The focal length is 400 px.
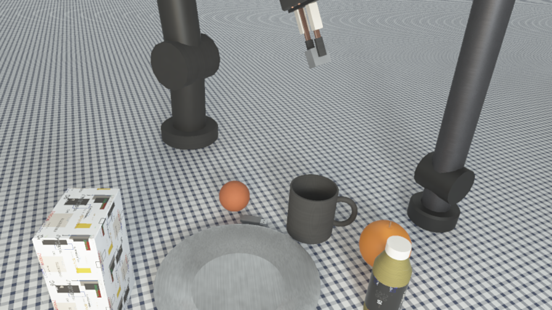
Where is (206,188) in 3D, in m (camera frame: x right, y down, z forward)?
(-0.139, 0.067, 0.799)

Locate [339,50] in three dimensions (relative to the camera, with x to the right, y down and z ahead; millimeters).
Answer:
(279, -462, 1774)

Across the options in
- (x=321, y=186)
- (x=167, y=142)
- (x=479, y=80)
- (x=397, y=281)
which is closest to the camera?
(x=397, y=281)

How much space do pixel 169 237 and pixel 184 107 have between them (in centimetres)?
34.0

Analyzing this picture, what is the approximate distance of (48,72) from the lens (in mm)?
1318

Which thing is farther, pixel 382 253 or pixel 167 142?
pixel 167 142

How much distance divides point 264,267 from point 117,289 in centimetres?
21.5

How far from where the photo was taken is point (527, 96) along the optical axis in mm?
1388

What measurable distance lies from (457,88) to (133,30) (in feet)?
5.408

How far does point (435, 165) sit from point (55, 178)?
72.3 centimetres

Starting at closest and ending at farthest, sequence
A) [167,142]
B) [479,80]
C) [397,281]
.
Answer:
1. [397,281]
2. [479,80]
3. [167,142]

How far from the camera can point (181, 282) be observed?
0.578 meters

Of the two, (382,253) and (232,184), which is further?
(232,184)

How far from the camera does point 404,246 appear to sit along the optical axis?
0.497 m

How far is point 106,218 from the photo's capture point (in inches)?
18.04

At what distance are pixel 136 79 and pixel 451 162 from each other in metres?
1.027

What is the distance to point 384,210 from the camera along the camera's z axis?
77.0 centimetres

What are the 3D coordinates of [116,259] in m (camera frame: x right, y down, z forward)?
(-0.197, 0.130, 0.495)

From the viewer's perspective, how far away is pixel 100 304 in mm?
470

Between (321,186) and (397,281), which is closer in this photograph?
(397,281)

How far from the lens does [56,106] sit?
1.096 meters

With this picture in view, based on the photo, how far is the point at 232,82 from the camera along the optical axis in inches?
52.70

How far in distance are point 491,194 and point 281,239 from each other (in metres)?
0.485
